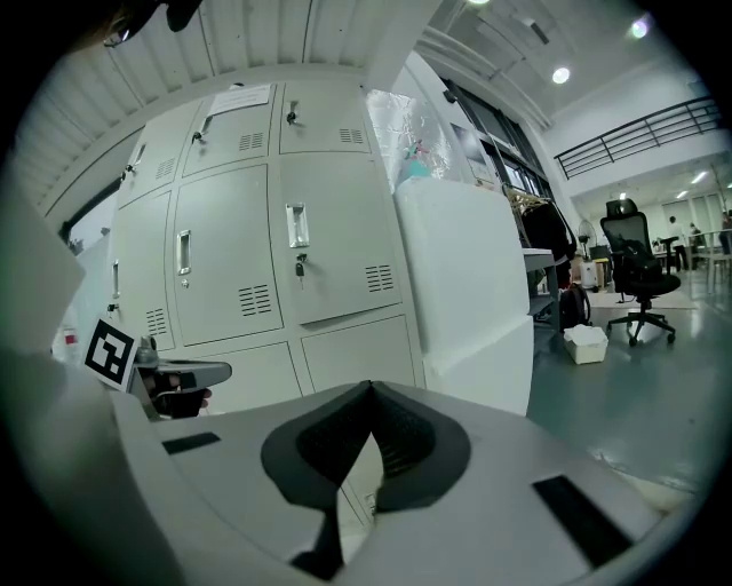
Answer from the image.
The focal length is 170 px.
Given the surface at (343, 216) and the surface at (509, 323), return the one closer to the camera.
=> Going with the surface at (343, 216).
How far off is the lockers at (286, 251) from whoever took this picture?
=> The depth is 0.363 m.
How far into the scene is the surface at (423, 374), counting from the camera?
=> Approximately 0.456 m.
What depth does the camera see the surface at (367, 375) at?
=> I'd estimate 0.410 m.
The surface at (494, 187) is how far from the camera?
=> About 1.298 m from the camera.
